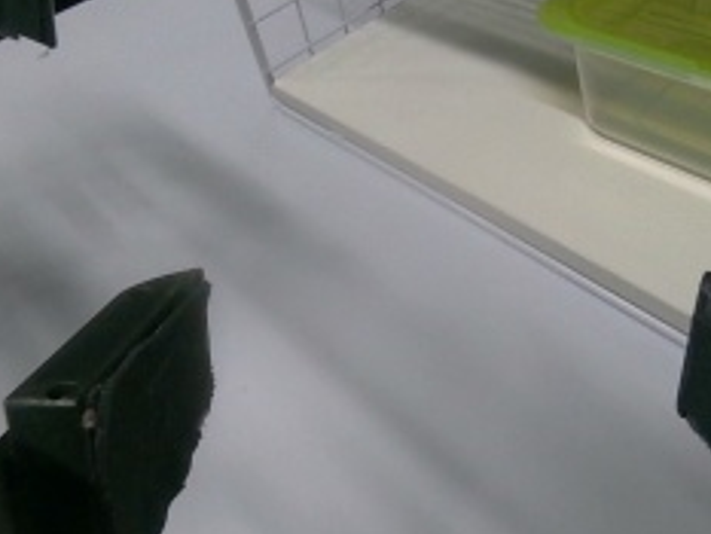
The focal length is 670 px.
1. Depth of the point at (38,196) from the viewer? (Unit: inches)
13 inches.
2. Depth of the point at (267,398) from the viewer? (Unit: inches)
9 inches.
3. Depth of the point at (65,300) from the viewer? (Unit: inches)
11 inches.
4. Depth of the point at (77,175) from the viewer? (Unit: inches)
13 inches.
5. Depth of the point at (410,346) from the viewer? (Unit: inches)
9 inches.
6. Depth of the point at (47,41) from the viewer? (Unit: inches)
8 inches.
